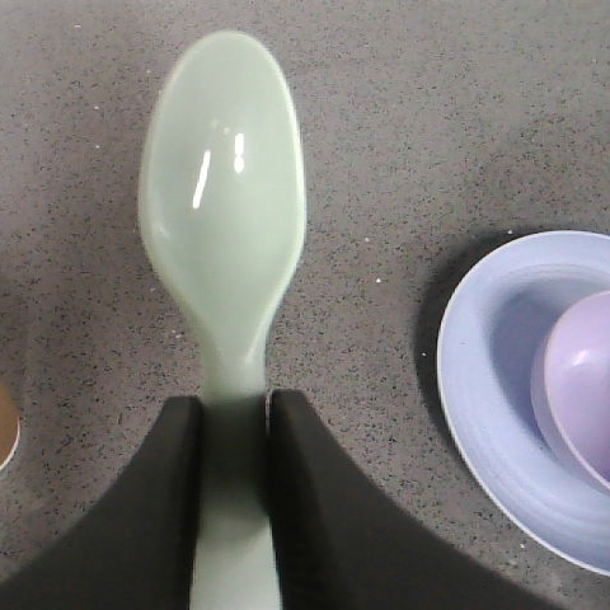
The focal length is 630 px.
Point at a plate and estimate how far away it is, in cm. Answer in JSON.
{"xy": [506, 304], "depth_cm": 43.5}
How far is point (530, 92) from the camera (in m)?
0.533
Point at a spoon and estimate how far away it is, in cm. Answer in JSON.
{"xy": [221, 196], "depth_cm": 12.0}
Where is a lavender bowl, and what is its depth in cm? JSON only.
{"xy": [591, 378], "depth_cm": 41.8}
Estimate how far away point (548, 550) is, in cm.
38.6
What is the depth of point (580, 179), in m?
0.501
